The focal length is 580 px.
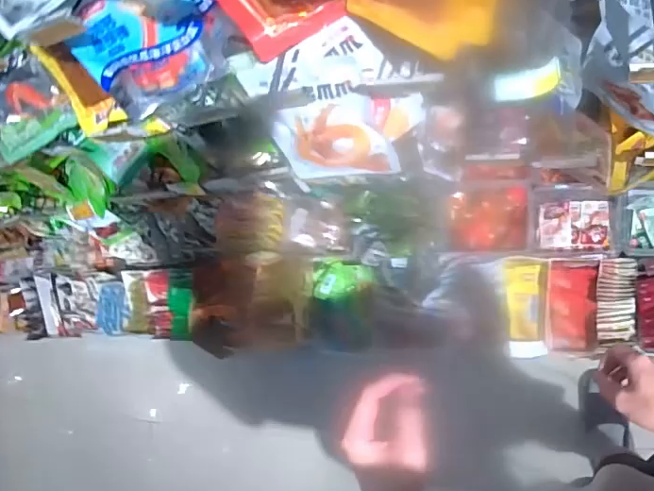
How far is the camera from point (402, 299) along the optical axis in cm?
130.0

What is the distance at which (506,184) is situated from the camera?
1.267m

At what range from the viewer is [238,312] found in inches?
59.68

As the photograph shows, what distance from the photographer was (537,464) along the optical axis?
1124mm

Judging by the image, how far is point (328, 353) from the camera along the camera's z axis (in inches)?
56.71

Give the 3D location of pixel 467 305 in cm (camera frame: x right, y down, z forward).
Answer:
(30.7, 13.0, 123.7)

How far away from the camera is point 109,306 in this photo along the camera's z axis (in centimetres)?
172.3

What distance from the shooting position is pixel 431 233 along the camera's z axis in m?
1.253

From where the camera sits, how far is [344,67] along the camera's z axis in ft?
2.442

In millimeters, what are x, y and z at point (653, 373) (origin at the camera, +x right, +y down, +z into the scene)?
(315, 124, 491)

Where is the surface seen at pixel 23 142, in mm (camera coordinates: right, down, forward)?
(-539, -186, 902)

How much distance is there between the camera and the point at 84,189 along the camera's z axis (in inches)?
47.46
